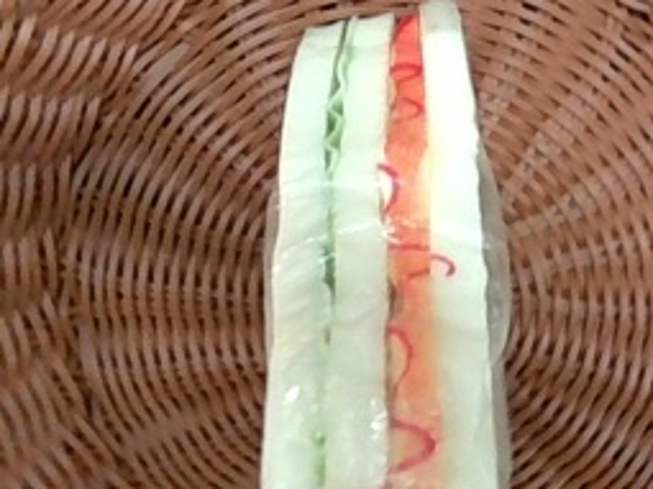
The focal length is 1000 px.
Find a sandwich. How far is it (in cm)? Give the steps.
Pixel: (387, 313)
Edge pixels: (267, 308), (505, 311)
Apparent size = sqrt((505 - 267)^2 + (311 - 308)^2) = 238 px
Physical size ≈ 5.3 cm
Depth = focal length * physical size / apparent size = 1000 * 5.3 / 238 = 22.3 cm
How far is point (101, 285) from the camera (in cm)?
30.7
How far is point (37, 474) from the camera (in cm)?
29.5
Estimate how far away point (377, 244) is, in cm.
22.7
